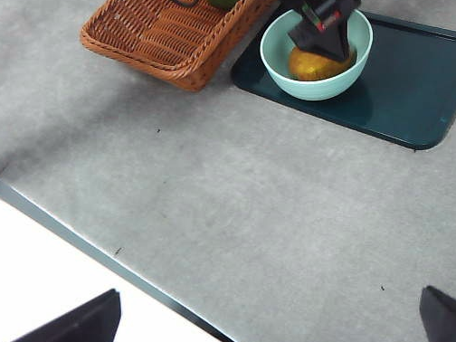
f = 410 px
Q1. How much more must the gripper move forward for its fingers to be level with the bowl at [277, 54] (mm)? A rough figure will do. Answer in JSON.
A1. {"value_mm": 389}

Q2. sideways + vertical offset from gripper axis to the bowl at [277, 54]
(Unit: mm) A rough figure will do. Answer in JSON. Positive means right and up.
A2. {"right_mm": 8, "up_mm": 61}

